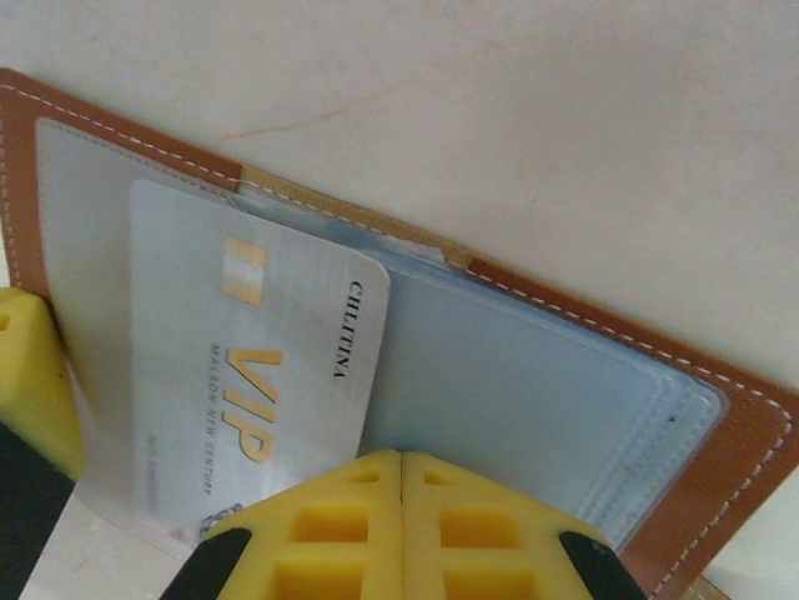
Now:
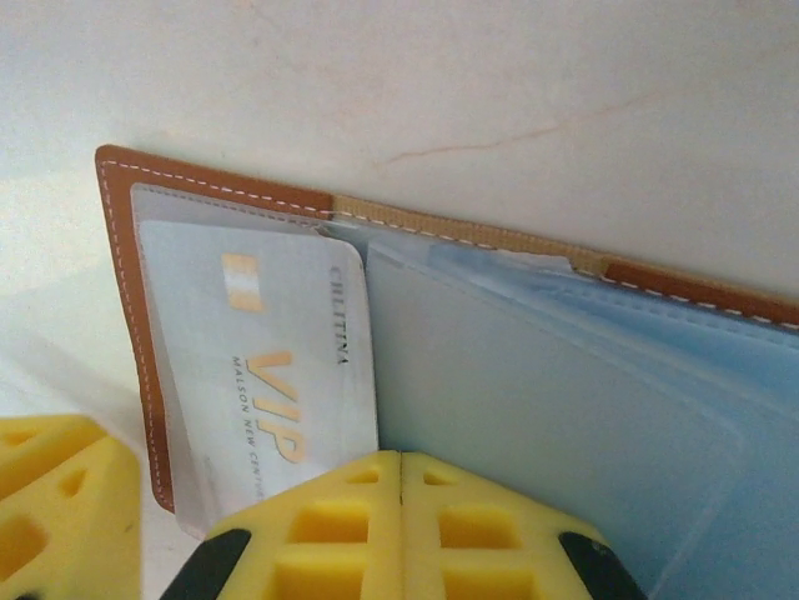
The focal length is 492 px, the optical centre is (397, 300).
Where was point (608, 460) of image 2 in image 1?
[414, 386]
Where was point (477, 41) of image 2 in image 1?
[279, 44]
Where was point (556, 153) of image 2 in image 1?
[347, 133]
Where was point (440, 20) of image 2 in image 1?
[248, 26]
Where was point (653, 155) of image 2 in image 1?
[415, 132]
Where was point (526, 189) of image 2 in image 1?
[328, 163]
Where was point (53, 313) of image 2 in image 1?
out of view
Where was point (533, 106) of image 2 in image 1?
[326, 96]
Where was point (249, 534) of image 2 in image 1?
on the gripper
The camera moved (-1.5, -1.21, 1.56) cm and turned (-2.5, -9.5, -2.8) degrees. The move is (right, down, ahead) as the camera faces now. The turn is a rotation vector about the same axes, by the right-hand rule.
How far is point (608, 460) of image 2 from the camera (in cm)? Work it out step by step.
Same point in image 1: (414, 386)
Lens distortion: small
With the camera's turn undone = (414, 386) rotated by (2.5, 9.5, 2.8) degrees = (493, 368)
Shift in x = 493 - 608 = -115 px
Pixels from centre = 493 - 397 = 96 px
Depth = (focal length * move right - pixels from centre * move ahead) / shift = (492 * (-1.5) - 96 * 1.56) / (-115) = (-738 - 149.76) / (-115) = -887.76 / (-115) = 7.7 cm
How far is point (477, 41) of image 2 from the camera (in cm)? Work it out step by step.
Same point in image 1: (279, 44)
Lens distortion: small
With the camera's turn undone = (279, 44) rotated by (2.5, 9.5, 2.8) degrees = (374, 19)
Shift in x = 374 - 477 = -103 px
Pixels from centre = 374 - 397 = -23 px
Depth = (focal length * move right - pixels from centre * move ahead) / shift = (492 * (-1.5) - (-23) * 1.56) / (-103) = (-738 - (-35.88)) / (-103) = -702.12 / (-103) = 6.8 cm
